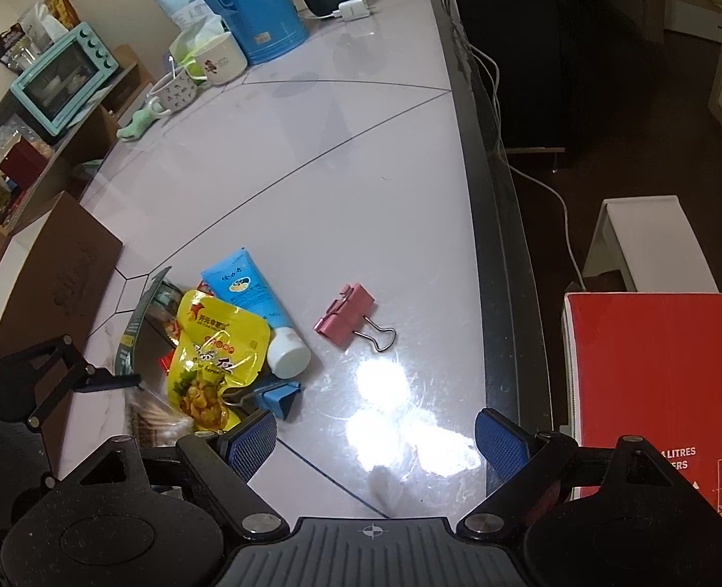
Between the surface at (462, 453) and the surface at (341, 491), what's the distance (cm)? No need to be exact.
approximately 8cm
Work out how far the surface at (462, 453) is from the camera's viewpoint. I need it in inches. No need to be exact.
approximately 8in
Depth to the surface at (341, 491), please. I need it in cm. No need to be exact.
approximately 22cm
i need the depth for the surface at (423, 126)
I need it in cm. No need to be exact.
approximately 36cm
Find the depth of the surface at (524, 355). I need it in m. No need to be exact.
approximately 0.23m
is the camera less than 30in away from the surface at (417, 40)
yes
